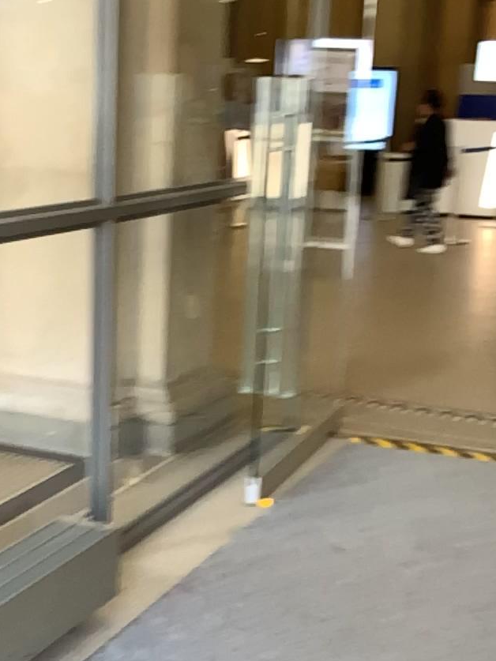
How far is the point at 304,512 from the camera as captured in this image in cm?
467

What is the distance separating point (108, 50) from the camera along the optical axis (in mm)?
3831

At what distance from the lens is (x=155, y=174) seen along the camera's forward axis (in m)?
4.74

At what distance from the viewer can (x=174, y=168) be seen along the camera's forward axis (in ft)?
15.8

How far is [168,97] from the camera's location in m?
4.74

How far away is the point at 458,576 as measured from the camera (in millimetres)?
4120

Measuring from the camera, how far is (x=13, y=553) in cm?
329

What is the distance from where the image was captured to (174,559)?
13.7 ft

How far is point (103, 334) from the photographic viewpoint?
4.01 m
